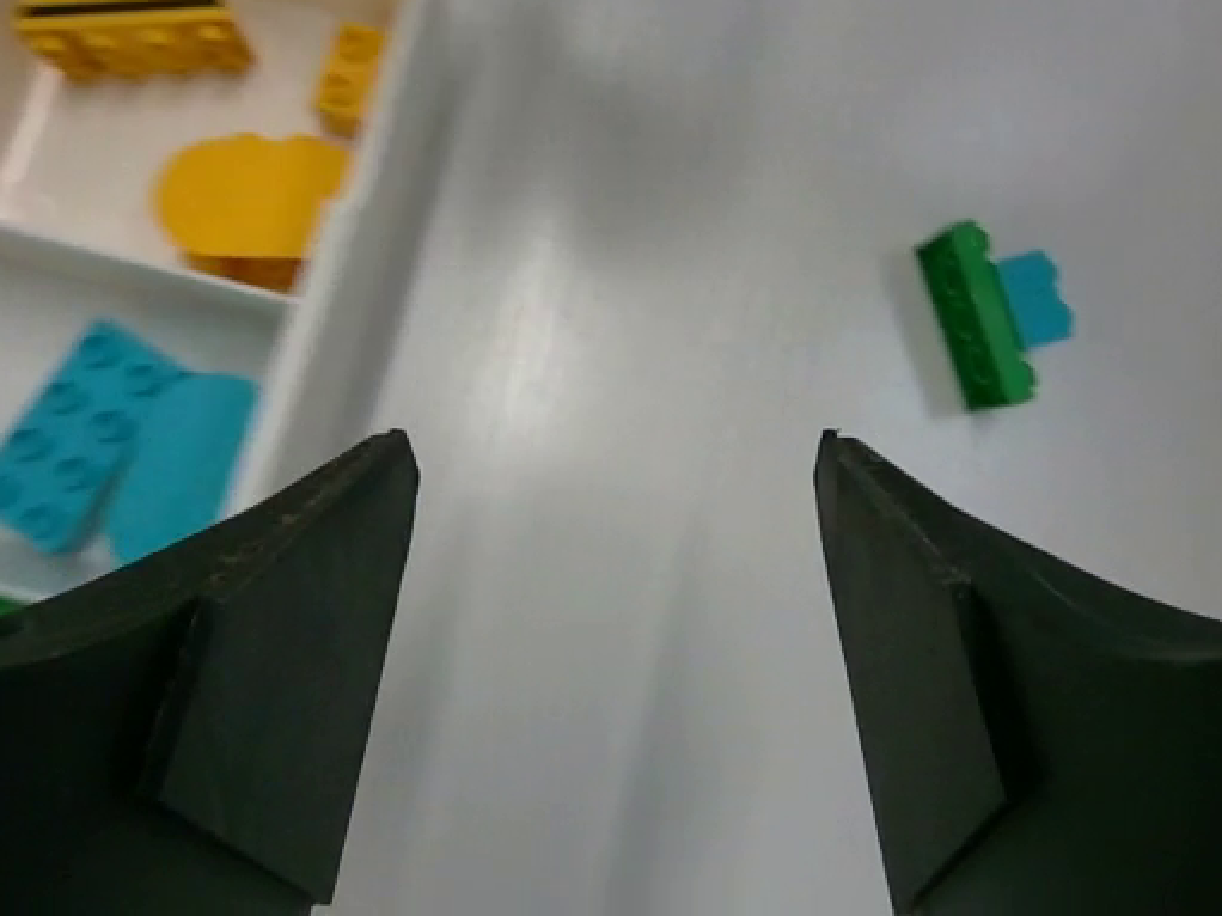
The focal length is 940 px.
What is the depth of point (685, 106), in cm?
33.6
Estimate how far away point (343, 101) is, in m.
0.304
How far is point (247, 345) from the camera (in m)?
0.299
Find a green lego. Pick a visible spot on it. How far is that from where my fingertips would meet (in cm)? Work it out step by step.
Where the fingertips would meet: pixel (612, 460), depth ≈ 14.9 cm
Green lego: pixel (967, 292), depth ≈ 31.3 cm
Ahead = object depth − fingertip depth = 31.3 − 14.9 = 16.4 cm
Right of the fingertips ≈ 11.1 cm
Down from the fingertips ≈ -3.5 cm
Total distance = √(ahead² + right² + down²) = √(16.4² + 11.1² + (-3.5)²) = 20.1 cm
